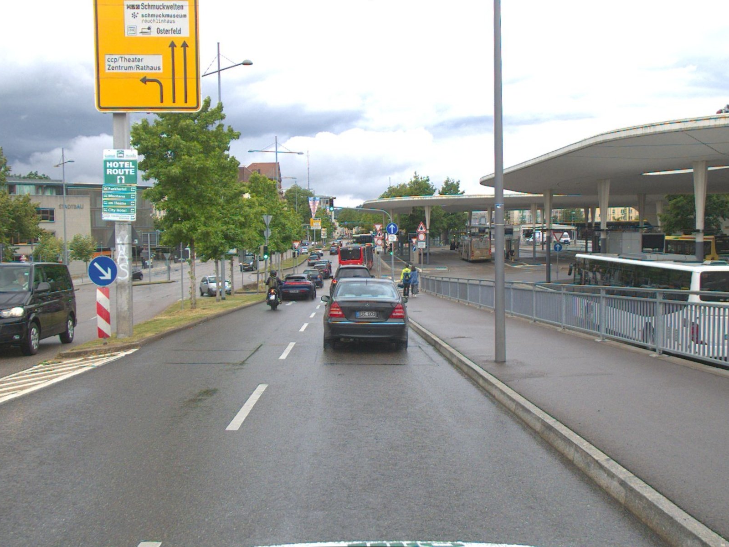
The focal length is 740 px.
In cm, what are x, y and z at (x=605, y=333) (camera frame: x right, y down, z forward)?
(455, 109, 1389)

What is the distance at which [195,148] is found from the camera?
1016 inches

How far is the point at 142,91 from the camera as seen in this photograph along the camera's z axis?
53.2 feet

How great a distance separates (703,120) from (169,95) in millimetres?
18156

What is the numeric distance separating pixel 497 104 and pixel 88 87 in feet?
31.4

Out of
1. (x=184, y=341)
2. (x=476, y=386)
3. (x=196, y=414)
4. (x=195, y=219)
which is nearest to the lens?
(x=196, y=414)

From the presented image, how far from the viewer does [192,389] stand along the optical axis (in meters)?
9.69

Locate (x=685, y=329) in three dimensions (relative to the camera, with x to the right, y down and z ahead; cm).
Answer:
(469, 78, 1073)

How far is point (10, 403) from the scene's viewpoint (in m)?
8.50

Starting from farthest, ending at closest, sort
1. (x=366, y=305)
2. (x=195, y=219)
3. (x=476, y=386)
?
(x=195, y=219) > (x=366, y=305) > (x=476, y=386)

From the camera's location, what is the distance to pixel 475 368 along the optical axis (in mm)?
10919

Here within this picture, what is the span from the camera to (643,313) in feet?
40.2

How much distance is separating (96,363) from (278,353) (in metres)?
3.40

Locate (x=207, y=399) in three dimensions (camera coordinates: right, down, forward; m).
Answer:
(-1.91, 1.46, 8.97)

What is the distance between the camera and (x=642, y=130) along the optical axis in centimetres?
2682

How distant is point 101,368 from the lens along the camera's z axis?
1160cm

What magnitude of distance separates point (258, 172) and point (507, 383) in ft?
152

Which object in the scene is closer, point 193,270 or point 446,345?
point 446,345

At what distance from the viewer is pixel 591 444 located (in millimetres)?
6020

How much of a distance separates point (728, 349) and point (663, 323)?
1.96m

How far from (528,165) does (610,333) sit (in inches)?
1073

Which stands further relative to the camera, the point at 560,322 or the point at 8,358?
the point at 560,322

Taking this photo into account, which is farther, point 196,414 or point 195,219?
point 195,219
